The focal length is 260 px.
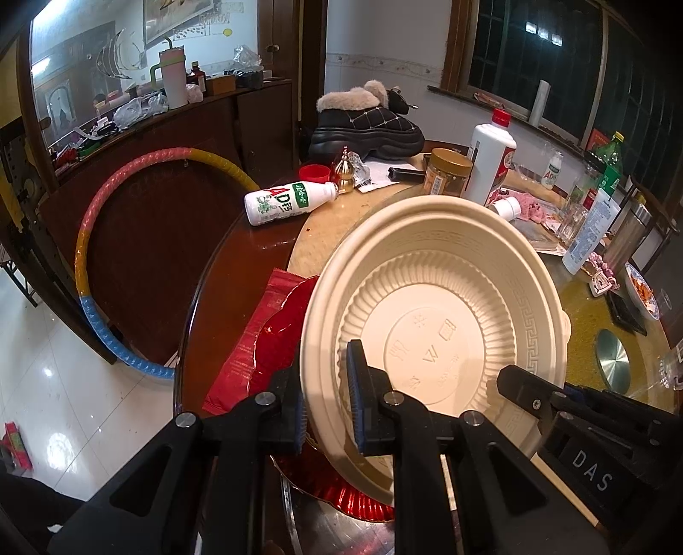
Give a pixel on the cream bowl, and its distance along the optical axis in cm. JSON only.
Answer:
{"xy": [435, 316], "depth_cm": 14.4}

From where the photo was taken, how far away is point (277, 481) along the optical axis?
170mm

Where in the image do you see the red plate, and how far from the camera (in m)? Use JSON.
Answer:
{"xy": [281, 337], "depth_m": 0.184}

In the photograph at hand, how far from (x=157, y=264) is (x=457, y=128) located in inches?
67.15

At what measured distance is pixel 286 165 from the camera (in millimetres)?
1413

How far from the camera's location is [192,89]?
2.395 ft

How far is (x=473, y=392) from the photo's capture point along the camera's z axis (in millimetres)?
130

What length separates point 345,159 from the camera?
0.42 m

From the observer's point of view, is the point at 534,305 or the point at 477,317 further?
the point at 477,317

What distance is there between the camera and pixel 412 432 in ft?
0.20

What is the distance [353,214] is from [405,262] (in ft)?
0.94

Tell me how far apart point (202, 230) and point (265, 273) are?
0.84 m

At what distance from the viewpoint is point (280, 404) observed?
0.255ft

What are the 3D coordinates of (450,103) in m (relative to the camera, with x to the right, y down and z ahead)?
(0.715, -1.035, 1.164)

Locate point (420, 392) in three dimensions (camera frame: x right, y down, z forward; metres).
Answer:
(0.050, 0.062, 0.128)

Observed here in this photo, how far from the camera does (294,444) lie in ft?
0.21

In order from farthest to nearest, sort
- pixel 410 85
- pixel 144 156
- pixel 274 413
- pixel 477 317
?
pixel 410 85 > pixel 144 156 > pixel 477 317 > pixel 274 413

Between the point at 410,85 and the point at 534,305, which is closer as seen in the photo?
the point at 534,305

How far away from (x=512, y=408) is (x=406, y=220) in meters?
0.13
